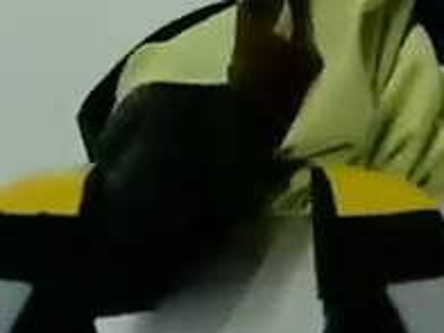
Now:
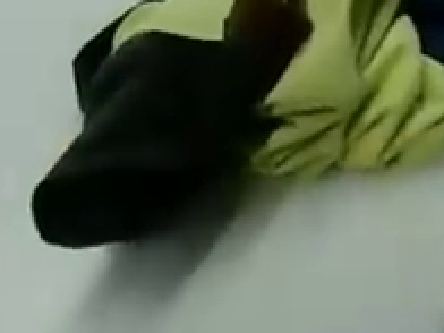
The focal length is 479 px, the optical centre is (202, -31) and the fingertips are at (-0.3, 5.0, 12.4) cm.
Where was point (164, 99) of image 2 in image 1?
[173, 158]
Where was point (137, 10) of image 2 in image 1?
[137, 52]
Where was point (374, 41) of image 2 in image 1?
[388, 61]
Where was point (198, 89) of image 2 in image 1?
[208, 143]
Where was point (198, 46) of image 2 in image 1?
[202, 92]
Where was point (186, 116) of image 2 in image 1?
[196, 171]
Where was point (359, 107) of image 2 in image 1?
[379, 135]
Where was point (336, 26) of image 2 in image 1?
[347, 52]
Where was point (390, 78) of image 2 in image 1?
[410, 98]
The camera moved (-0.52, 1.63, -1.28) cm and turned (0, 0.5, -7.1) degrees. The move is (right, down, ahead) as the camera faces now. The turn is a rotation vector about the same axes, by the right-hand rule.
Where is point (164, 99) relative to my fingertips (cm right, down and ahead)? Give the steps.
Same point in image 1: (173, 158)
Lens distortion: too large to triangulate
Depth by eye ~ 16.8 cm
Right of the camera ~ -1.4 cm
Down from the camera ~ 4.7 cm
From the fingertips = (right, down, depth) - fingertips = (-1.4, 4.7, 16.8) - (-0.3, 5.0, 12.4) = (-1.1, -0.3, 4.4) cm
Between the fingers? no
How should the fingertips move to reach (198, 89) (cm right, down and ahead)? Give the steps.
Same point in image 1: (208, 143)
Lens distortion: too large to triangulate
Depth by eye ~ 17.2 cm
Right of the camera = (x - centre x) * depth / focal length = (198 - 202) * 17.2 / 479 = -0.1 cm
Down from the camera = (y - centre y) * depth / focal length = (89 - (-31)) * 17.2 / 479 = 4.3 cm
From the fingertips = (right, down, depth) - fingertips = (-0.1, 4.3, 17.2) - (-0.3, 5.0, 12.4) = (0.2, -0.7, 4.8) cm
Between the fingers? no
